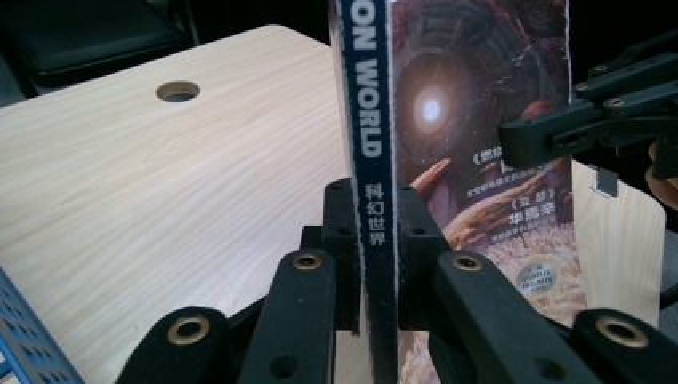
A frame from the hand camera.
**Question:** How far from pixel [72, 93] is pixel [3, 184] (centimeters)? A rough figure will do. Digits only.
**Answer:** 14

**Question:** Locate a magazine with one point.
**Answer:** [480, 160]

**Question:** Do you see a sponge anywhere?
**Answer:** No

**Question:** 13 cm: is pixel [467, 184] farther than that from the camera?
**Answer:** Yes

